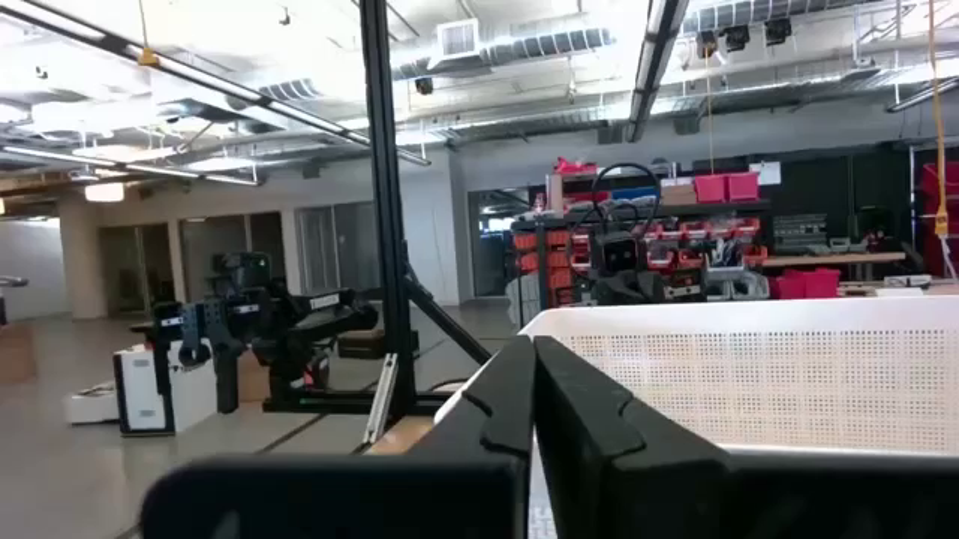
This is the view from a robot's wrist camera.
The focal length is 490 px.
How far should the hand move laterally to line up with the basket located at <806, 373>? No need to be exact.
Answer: Right: 25 centimeters.
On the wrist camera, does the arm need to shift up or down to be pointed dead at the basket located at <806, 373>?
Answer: Down.
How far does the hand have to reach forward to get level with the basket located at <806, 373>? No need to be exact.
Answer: About 24 centimeters.
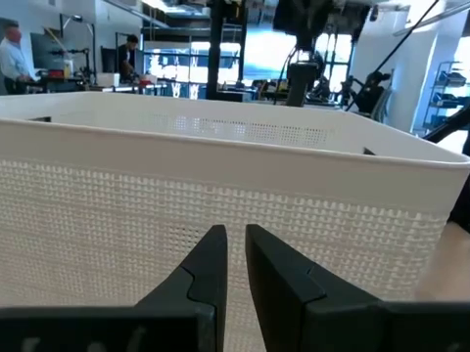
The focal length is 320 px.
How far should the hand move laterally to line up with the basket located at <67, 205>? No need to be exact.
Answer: Left: 9 centimeters.
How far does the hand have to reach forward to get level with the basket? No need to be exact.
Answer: About 8 centimeters.
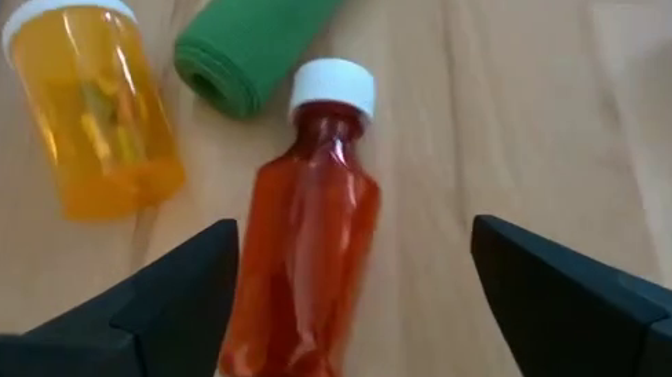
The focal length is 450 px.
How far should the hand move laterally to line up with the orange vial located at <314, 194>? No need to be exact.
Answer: Left: 1 centimeter.
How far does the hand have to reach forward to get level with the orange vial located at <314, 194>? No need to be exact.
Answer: About 2 centimeters.
